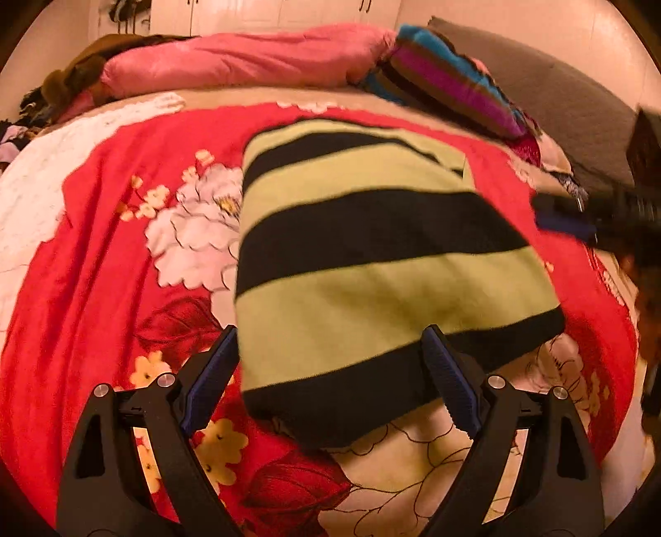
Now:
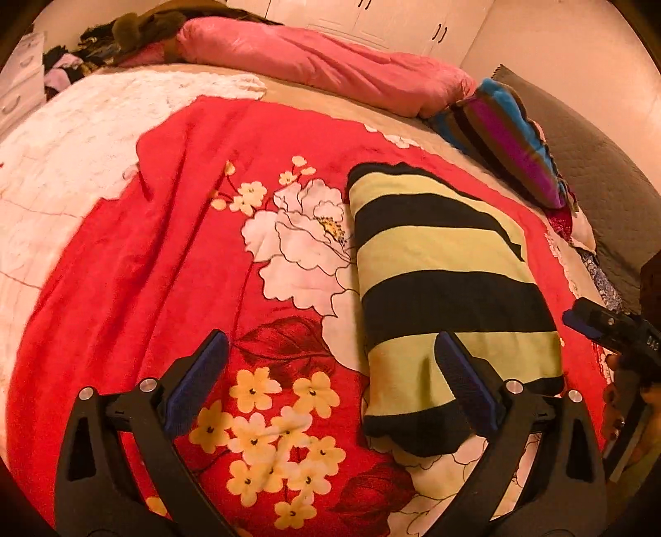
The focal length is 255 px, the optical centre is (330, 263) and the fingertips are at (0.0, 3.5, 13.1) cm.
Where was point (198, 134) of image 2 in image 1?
[110, 160]
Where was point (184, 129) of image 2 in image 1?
[98, 161]
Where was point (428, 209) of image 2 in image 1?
[310, 149]
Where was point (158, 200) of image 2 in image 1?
[76, 228]
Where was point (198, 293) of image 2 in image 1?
[108, 296]
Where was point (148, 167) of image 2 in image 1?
[70, 204]
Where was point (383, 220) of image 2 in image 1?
[261, 175]
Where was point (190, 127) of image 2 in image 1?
[103, 157]
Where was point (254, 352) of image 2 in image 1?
[148, 339]
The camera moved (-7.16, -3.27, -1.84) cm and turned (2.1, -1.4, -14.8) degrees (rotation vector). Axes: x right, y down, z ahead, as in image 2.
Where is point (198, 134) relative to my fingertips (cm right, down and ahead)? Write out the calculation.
Same point in image 1: (110, 160)
Lens distortion: too large to triangulate
Depth ≈ 22.9 cm
Right of the camera ≈ -14.8 cm
Down from the camera ≈ -14.4 cm
Offset = (right, down, depth) - fingertips = (-14.8, -14.4, 22.9) - (0.0, 3.5, 13.1) = (-14.8, -17.9, 9.8) cm
Between the fingers? no
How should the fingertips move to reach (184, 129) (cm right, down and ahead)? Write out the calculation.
Same point in image 1: (98, 161)
Lens distortion: too large to triangulate
Depth ≈ 21.8 cm
Right of the camera ≈ -16.2 cm
Down from the camera ≈ -14.7 cm
Offset = (right, down, depth) - fingertips = (-16.2, -14.7, 21.8) - (0.0, 3.5, 13.1) = (-16.2, -18.2, 8.7) cm
Between the fingers? no
